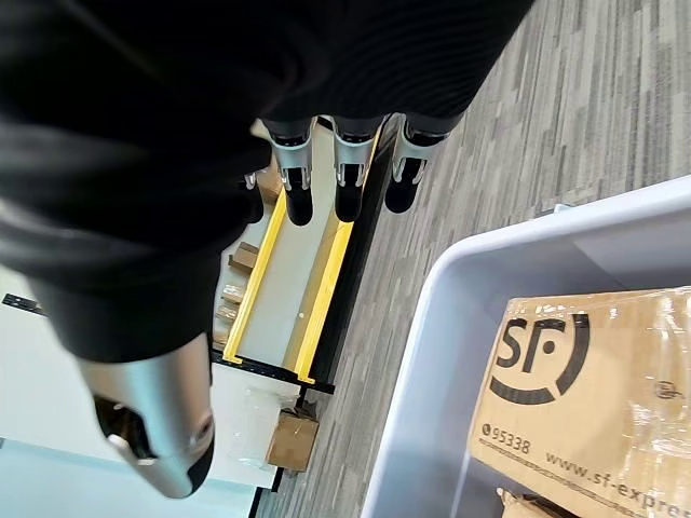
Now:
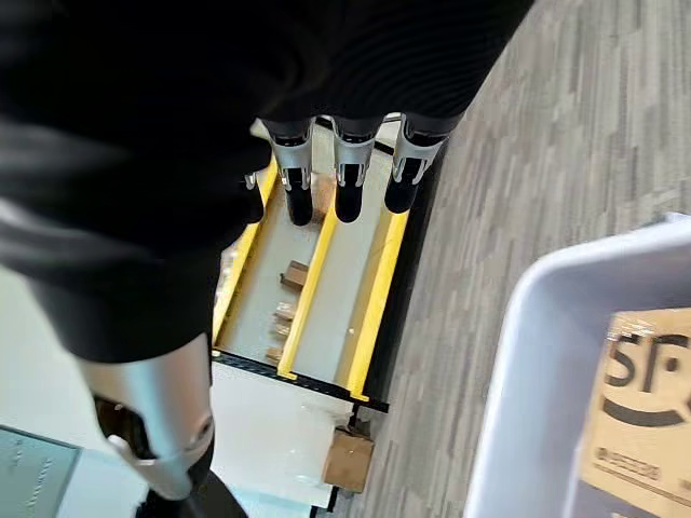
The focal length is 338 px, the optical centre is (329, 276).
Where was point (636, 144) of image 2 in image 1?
[565, 142]
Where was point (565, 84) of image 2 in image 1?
[509, 81]
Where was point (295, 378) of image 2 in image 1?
[240, 362]
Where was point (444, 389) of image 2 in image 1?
[384, 371]
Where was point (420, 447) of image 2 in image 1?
[360, 426]
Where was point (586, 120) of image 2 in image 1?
[524, 117]
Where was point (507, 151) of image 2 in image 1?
[454, 143]
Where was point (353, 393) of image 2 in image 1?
[300, 376]
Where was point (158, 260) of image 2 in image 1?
on the gripper
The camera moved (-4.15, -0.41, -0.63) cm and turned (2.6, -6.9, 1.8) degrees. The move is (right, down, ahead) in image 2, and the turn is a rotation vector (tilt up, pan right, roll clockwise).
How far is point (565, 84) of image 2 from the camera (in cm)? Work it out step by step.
In image 1: (509, 81)
Lens distortion: small
With the camera's turn undone = (509, 81) rotated by (-2.6, 6.9, -1.8) degrees = (553, 81)
Shift in x = 553 - 565 = -12 px
Pixels from centre = 553 - 329 = 224 px
Depth = (focal length * move right - pixels from centre * move ahead) / shift = (338 * (-4.15) - 224 * (-0.63)) / (-12) = (-1402.7 - (-141.12)) / (-12) = -1261.58 / (-12) = 105.1 cm
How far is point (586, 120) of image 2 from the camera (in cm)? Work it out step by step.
In image 1: (524, 117)
Lens distortion: small
With the camera's turn undone = (524, 117) rotated by (-2.6, 6.9, -1.8) degrees = (572, 116)
Shift in x = 572 - 586 = -14 px
Pixels from centre = 572 - 329 = 243 px
Depth = (focal length * move right - pixels from centre * move ahead) / shift = (338 * (-4.15) - 243 * (-0.63)) / (-14) = (-1402.7 - (-153.09)) / (-14) = -1249.61 / (-14) = 89.3 cm
